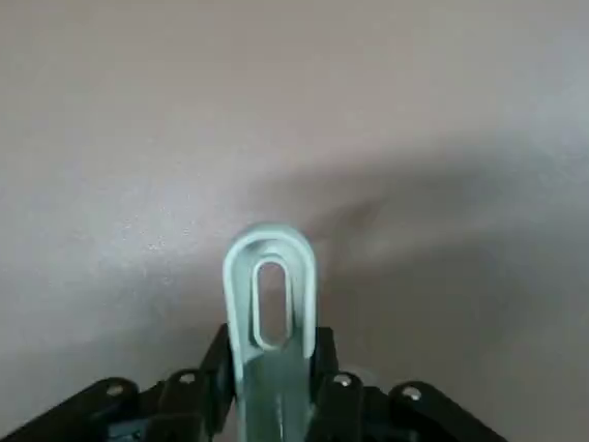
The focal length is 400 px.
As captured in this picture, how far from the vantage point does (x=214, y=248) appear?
0.22m

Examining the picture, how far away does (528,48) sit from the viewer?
218 millimetres

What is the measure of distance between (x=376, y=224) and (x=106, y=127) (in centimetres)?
16.0

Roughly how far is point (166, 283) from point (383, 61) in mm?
172

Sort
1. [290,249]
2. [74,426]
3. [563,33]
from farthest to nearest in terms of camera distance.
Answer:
1. [563,33]
2. [290,249]
3. [74,426]

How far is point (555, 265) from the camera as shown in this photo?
21.7cm

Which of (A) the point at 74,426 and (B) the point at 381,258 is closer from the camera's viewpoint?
(A) the point at 74,426

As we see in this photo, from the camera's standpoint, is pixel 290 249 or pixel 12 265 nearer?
pixel 290 249

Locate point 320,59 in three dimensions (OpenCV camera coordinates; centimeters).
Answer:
(1.4, -8.9, 22.1)

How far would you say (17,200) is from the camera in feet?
0.74

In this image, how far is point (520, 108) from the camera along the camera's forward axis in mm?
217

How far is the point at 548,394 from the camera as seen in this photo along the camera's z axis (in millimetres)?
217

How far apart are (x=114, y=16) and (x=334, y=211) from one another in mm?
166

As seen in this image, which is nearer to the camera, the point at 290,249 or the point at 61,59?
the point at 290,249

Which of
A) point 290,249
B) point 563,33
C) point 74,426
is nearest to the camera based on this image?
point 74,426

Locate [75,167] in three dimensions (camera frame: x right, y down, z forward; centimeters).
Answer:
(-12.3, -3.0, 22.5)

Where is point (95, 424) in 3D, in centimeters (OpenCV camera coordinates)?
(-4.7, 4.8, 9.5)

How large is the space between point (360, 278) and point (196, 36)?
16.3 cm

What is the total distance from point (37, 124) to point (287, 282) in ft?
0.60

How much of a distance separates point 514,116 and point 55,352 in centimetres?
28.7

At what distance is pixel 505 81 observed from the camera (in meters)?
0.22

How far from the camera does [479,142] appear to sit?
0.716 ft

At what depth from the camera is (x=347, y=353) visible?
0.723 feet
